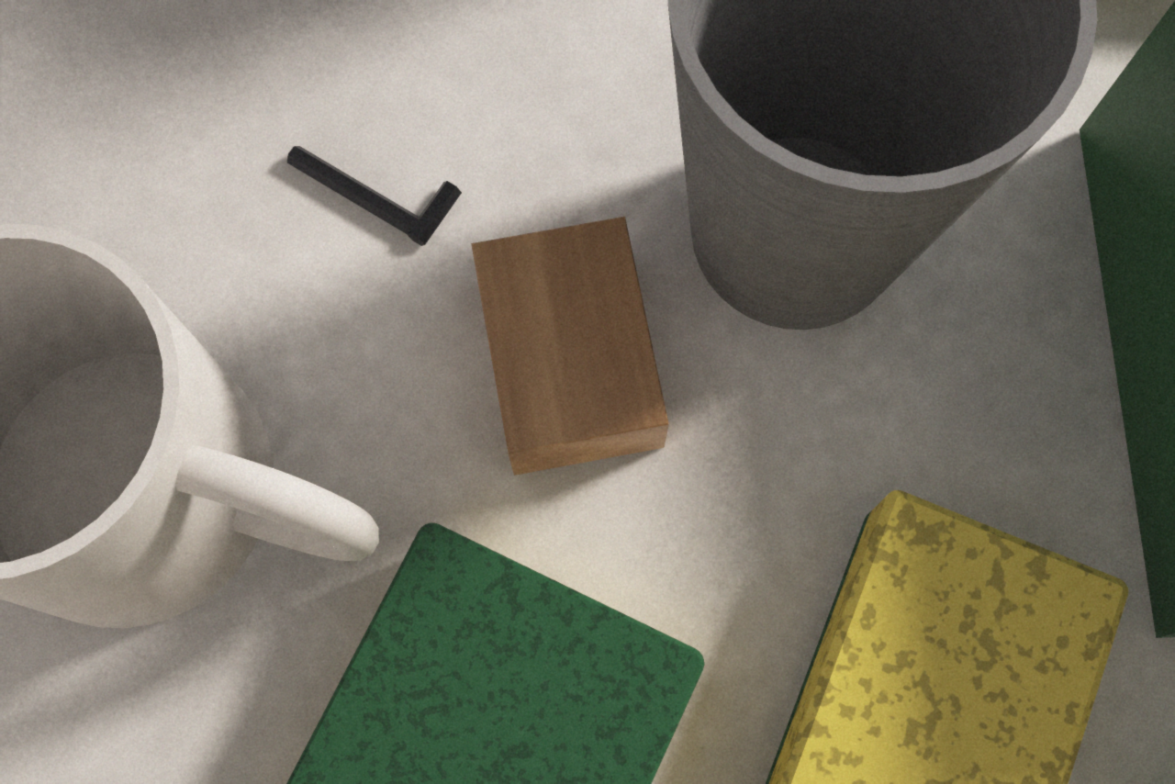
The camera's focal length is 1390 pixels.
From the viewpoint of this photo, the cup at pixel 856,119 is 0.35 m away.
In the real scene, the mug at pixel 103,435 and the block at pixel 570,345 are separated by 0.12 m, point to point.
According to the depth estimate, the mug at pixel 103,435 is 0.34 m from the camera.
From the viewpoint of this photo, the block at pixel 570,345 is 0.33 m away.
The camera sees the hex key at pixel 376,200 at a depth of 0.36 m.
